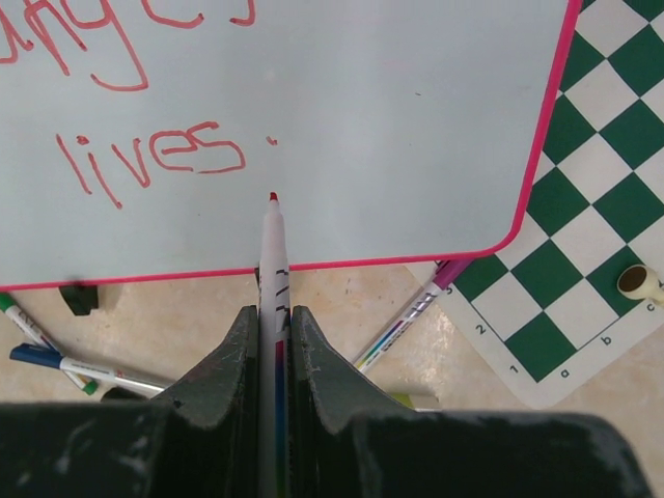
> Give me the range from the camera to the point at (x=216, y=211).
0.286 meters
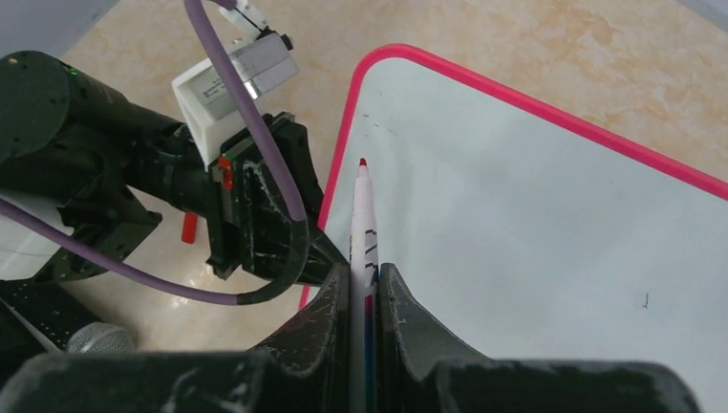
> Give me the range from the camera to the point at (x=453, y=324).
0.280 meters
